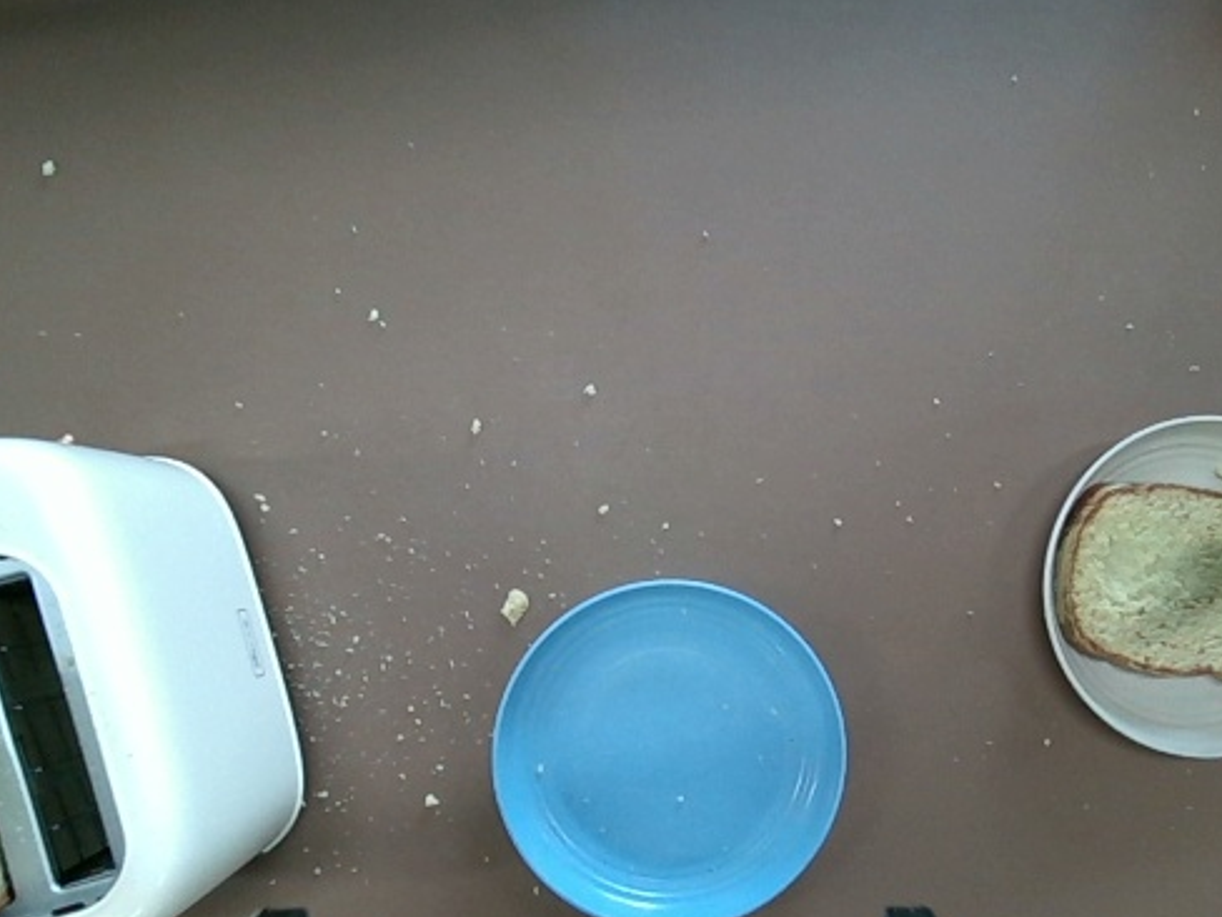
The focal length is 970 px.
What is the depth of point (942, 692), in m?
0.572
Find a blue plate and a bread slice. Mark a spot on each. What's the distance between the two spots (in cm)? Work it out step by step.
Blue plate: pixel (667, 740), depth ≈ 55.9 cm
Bread slice: pixel (1145, 549), depth ≈ 55.3 cm
Gap in the image plane ≈ 29.5 cm
Depth gap = 55.9 - 55.3 = 0.6 cm
Distance = sqrt(gap in the image plane^2 + depth gap^2) = sqrt(29.5^2 + 0.6^2) = 29.5 cm
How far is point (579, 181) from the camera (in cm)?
56.0
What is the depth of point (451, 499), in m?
0.559
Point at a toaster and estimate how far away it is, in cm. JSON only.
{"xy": [83, 587], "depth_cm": 39.2}
